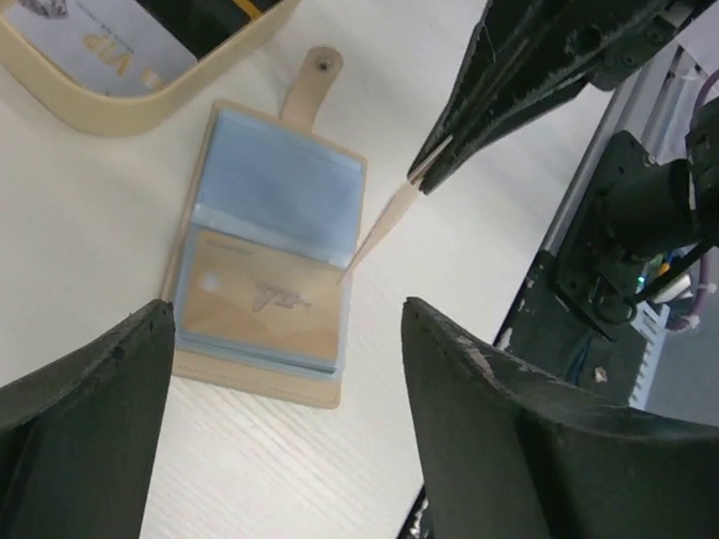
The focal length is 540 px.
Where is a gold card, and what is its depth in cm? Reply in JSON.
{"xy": [264, 294], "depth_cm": 27.9}
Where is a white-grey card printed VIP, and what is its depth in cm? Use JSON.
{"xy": [78, 16], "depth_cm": 27.6}
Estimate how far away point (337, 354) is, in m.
0.285
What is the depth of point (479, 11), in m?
0.450
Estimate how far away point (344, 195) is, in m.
0.324
